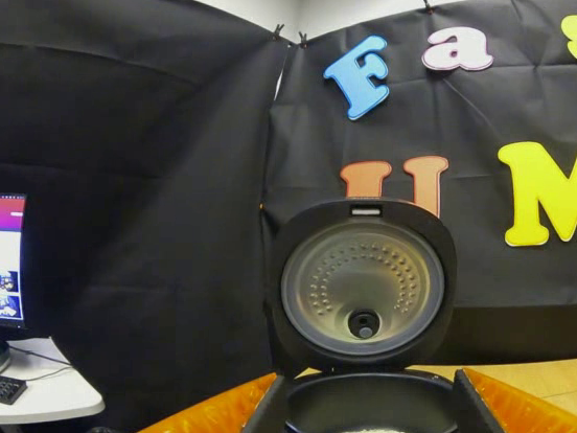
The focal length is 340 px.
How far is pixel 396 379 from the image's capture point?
13.44 inches

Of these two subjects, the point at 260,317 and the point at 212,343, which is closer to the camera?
the point at 212,343

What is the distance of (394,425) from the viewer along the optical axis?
332 millimetres

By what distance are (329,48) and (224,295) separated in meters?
1.041

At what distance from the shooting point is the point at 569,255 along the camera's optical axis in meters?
0.544

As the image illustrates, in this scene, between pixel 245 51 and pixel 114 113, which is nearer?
pixel 114 113

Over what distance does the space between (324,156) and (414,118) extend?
306 mm

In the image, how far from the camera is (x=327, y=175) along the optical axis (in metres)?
0.998

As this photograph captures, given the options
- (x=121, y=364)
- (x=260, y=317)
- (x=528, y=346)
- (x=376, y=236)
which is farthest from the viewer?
(x=260, y=317)

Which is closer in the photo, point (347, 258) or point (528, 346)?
point (347, 258)

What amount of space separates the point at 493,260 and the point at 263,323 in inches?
28.24

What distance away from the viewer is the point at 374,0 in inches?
56.26

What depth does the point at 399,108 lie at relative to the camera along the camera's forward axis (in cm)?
89.9

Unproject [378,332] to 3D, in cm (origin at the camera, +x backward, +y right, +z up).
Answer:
(-36.9, 10.5, -16.0)

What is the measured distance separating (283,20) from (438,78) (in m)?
1.364

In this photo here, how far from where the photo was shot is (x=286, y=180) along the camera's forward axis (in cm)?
104.4

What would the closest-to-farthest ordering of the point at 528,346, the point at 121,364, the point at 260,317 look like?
the point at 528,346
the point at 121,364
the point at 260,317

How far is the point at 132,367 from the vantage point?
755 millimetres

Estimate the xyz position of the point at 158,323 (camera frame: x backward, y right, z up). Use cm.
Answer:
(-82.8, -37.5, -31.8)

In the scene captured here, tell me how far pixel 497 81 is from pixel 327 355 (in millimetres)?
866

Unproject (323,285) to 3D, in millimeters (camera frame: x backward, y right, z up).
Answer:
(-370, 38, -88)

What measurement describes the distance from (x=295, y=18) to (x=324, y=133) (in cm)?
135.8

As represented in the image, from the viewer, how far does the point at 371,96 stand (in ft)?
3.149
